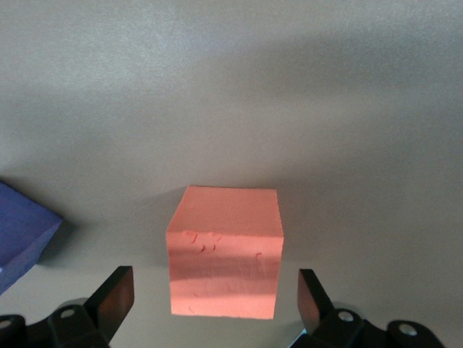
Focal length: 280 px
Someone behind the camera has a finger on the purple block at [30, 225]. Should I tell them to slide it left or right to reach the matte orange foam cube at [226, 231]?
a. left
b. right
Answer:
b
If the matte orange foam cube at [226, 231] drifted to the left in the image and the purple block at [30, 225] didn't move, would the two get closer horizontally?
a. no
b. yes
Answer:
b
